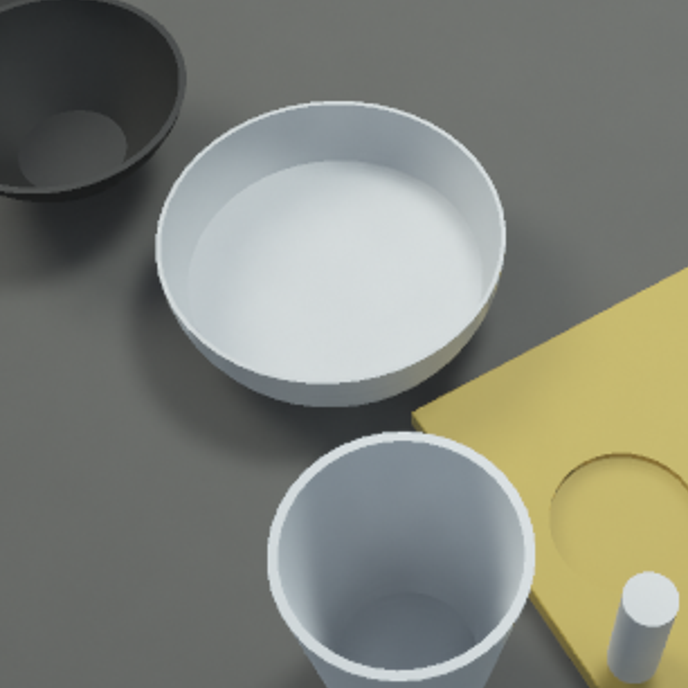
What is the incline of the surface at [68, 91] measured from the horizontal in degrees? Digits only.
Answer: 48
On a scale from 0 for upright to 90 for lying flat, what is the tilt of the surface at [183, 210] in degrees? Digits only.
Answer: 10
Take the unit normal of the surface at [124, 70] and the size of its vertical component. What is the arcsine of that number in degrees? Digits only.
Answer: 38
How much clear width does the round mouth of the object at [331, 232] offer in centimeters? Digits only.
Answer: 13
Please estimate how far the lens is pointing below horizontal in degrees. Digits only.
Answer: 58
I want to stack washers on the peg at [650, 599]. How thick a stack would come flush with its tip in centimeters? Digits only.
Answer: 5
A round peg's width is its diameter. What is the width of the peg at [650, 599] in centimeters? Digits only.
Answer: 2
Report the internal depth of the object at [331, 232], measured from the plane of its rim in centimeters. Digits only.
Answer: 3
